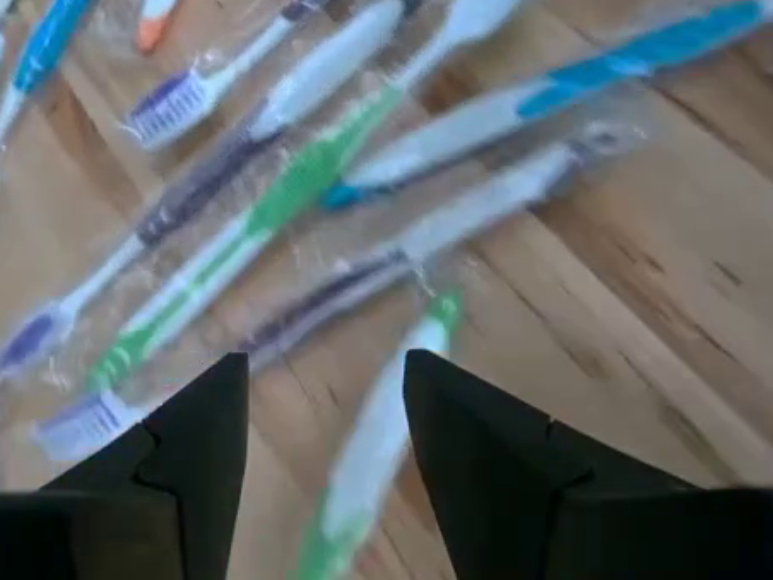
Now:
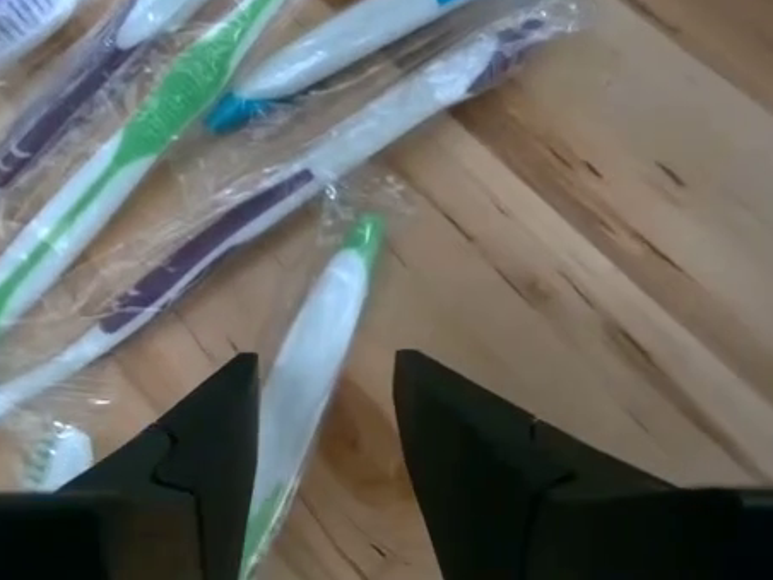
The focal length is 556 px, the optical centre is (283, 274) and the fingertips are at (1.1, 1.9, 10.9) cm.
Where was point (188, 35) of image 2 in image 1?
[309, 133]
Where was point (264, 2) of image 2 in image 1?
[372, 109]
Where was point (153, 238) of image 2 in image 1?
[269, 298]
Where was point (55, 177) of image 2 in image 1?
[194, 241]
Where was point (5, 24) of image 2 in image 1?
[164, 118]
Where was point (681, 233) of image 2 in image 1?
[734, 325]
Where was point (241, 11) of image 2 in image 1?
[353, 116]
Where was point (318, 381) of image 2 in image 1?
[400, 429]
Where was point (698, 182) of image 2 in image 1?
[750, 279]
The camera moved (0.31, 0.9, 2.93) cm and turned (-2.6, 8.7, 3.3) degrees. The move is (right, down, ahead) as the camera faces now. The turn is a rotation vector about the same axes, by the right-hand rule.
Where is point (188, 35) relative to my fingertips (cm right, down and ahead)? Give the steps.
In image 1: (309, 133)
Lens distortion: small
With the camera's turn undone = (309, 133) rotated by (2.6, -8.7, -3.3) degrees = (215, 106)
Shift in y = 106 - 35 = 71 px
Pixels from centre = 106 - 274 = -168 px
Depth = (focal length * move down - pixels from centre * move ahead) / shift = (556 * 0.9 - (-168) * 2.93) / 71 = (500.4 - (-492.24)) / 71 = 992.64 / 71 = 14.0 cm
Right of the camera = (x - centre x) * depth / focal length = (188 - 283) * 14.0 / 556 = -2.4 cm
Down from the camera = (y - centre y) * depth / focal length = (35 - 274) * 14.0 / 556 = -6.0 cm
Offset = (right, down, depth) - fingertips = (-2.4, -6.0, 14.0) - (1.1, 1.9, 10.9) = (-3.5, -7.9, 3.1) cm
Between the fingers? no
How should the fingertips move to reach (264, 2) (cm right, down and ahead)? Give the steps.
In image 1: (372, 109)
Lens distortion: small
With the camera's turn undone = (372, 109) rotated by (2.6, -8.7, -3.3) degrees = (277, 81)
Shift in y = 81 - 2 = 79 px
Pixels from centre = 81 - 274 = -193 px
Depth = (focal length * move down - pixels from centre * move ahead) / shift = (556 * 0.9 - (-193) * 2.93) / 79 = (500.4 - (-565.49)) / 79 = 1065.89 / 79 = 13.5 cm
Right of the camera = (x - centre x) * depth / focal length = (264 - 283) * 13.5 / 556 = -0.5 cm
Down from the camera = (y - centre y) * depth / focal length = (2 - 274) * 13.5 / 556 = -6.6 cm
Offset = (right, down, depth) - fingertips = (-0.5, -6.6, 13.5) - (1.1, 1.9, 10.9) = (-1.6, -8.5, 2.6) cm
Between the fingers? no
